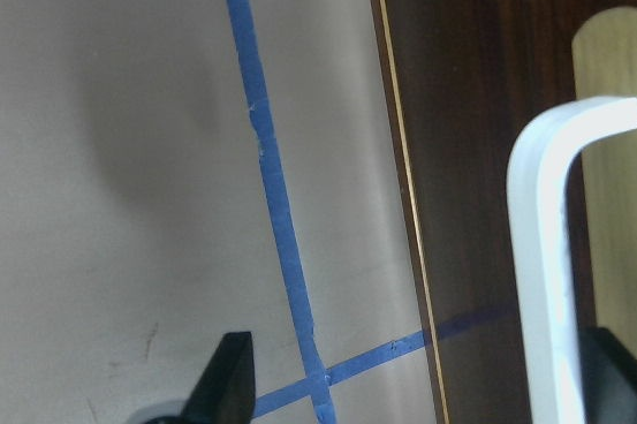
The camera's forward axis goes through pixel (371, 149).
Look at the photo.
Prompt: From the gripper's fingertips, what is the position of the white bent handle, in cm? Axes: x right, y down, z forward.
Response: (2.7, -5.9, -4.0)

